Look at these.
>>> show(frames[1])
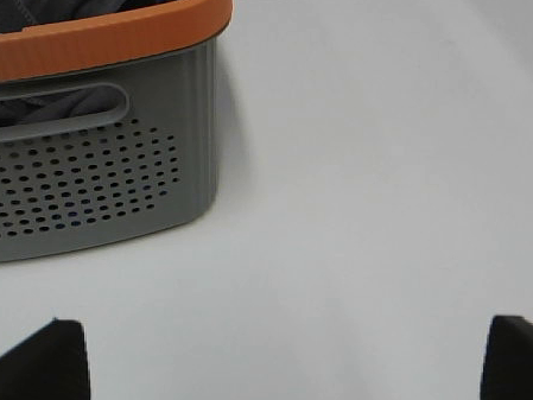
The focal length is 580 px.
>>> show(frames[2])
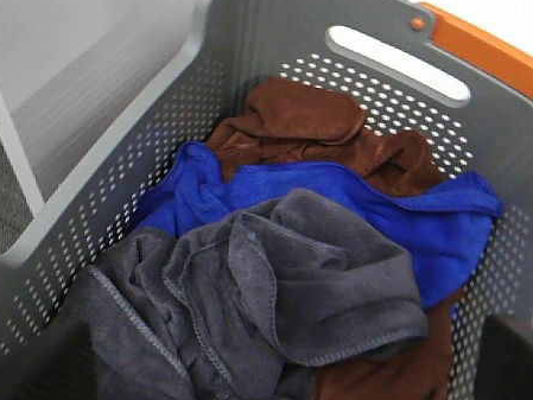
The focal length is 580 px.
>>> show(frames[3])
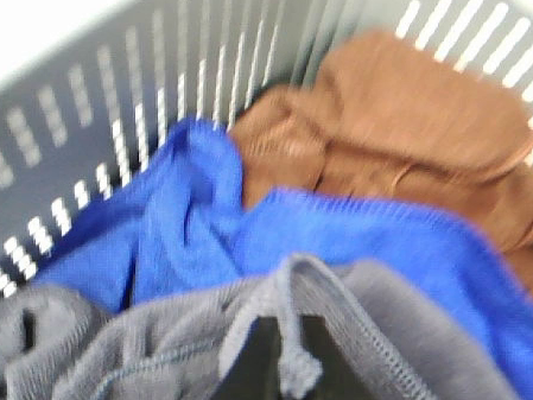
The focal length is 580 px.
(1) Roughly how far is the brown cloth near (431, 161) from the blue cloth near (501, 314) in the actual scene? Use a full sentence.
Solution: The actual distance between the brown cloth near (431, 161) and the blue cloth near (501, 314) is close to 0.071 m.
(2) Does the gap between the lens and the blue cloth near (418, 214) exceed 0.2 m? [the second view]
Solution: yes
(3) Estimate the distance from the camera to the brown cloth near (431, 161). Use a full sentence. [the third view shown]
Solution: Looking through the camera, the brown cloth near (431, 161) is about 0.254 m away.
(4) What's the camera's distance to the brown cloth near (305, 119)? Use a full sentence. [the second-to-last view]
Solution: The brown cloth near (305, 119) appears at a camera distance of 0.476 m.
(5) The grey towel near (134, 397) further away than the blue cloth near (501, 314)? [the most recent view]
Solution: no
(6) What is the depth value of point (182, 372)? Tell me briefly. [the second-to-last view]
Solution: Looking through the camera, point (182, 372) is about 0.368 m away.
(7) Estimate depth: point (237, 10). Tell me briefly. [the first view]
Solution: The depth of point (237, 10) is 0.686 m.
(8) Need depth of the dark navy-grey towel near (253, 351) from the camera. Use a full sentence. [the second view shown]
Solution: The estimated depth of the dark navy-grey towel near (253, 351) from the camera is 0.375 m.
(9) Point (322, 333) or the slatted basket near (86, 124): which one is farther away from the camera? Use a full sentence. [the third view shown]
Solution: Between point (322, 333) and the slatted basket near (86, 124), the more distant from the lens is the slatted basket near (86, 124).
